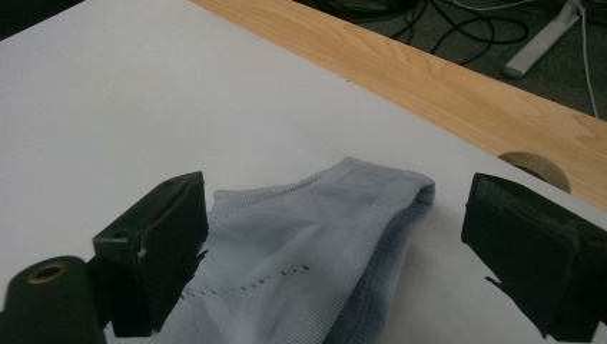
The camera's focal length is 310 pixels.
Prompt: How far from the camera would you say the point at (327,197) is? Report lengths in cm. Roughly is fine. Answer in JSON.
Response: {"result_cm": 18}

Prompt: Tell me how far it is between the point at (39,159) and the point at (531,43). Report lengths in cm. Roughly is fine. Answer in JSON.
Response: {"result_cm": 149}

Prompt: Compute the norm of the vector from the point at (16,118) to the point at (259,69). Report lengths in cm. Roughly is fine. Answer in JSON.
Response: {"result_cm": 24}

